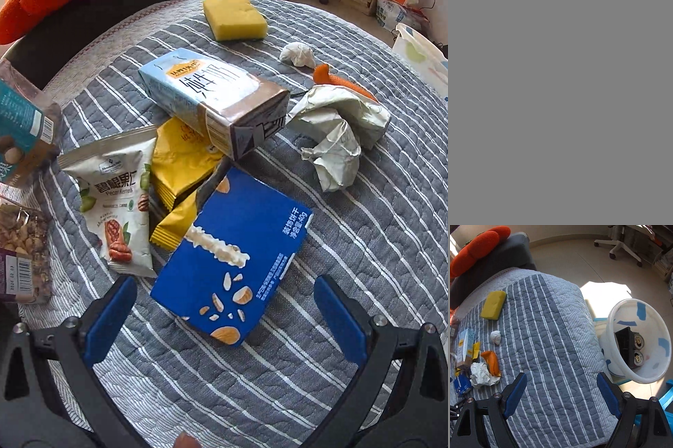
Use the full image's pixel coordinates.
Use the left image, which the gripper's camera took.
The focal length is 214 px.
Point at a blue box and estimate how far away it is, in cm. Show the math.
Location: (232, 253)
Endpoints: (188, 232), (279, 282)
Span in pixels = sqrt((279 - 188)^2 + (282 - 232)^2) = 104 px
True span: about 5.6 cm
Distance = focal length * true span / span in pixels = 214 * 5.6 / 104 = 11.5 cm
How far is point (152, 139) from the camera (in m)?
0.125
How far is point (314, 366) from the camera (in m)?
0.113
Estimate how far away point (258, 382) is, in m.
0.115
